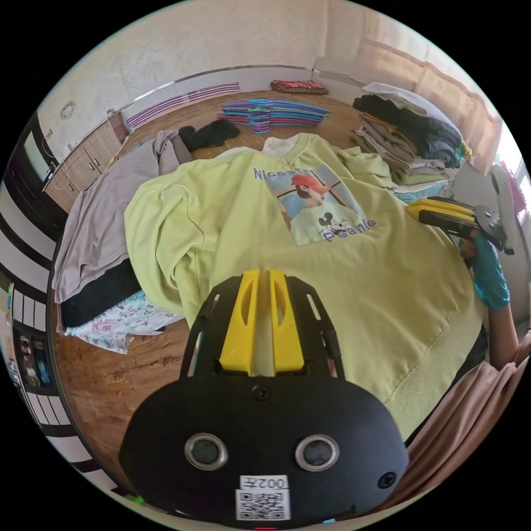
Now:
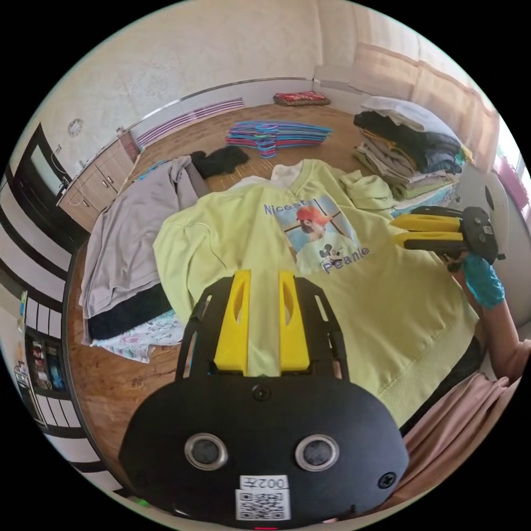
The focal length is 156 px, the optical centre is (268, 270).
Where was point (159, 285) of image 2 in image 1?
[127, 259]
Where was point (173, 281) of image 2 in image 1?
[140, 252]
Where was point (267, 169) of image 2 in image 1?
[259, 143]
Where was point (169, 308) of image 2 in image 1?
[138, 288]
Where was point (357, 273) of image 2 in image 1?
[362, 246]
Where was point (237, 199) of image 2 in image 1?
[223, 165]
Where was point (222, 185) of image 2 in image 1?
[209, 156]
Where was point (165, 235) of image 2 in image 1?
[138, 200]
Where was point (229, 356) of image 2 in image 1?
moved
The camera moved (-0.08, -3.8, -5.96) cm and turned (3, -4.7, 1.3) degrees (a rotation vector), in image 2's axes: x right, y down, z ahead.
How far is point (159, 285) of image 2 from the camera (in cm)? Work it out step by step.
Match in image 1: (127, 259)
Lens distortion: too large to triangulate
Depth: about 33.4 cm
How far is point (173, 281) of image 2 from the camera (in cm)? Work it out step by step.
Match in image 1: (140, 252)
Lens distortion: too large to triangulate
Depth: about 29.4 cm
